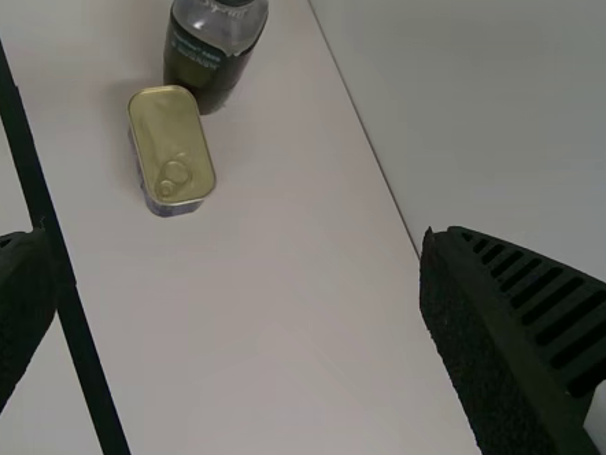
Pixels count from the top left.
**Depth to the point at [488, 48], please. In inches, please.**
Approx. 15.5 in.

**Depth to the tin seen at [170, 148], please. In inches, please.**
Approx. 16.6 in.

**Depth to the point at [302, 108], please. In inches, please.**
Approx. 20.8 in.

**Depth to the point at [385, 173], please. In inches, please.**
Approx. 21.4 in.

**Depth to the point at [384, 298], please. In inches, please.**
Approx. 19.8 in.

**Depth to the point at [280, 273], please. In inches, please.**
Approx. 18.7 in.

